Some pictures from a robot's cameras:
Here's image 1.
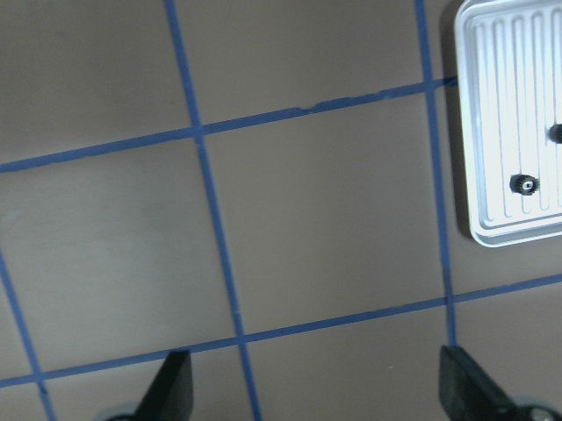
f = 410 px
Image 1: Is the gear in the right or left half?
right

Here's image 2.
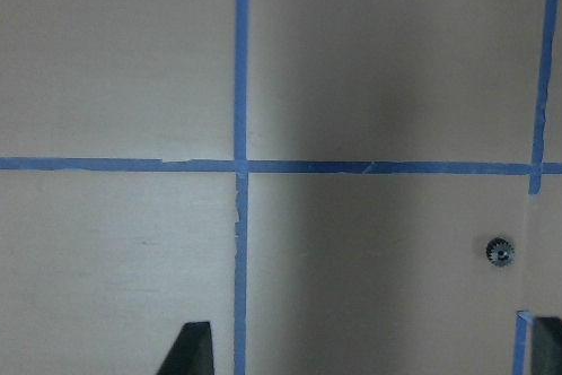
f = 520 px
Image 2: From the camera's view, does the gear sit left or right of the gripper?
right

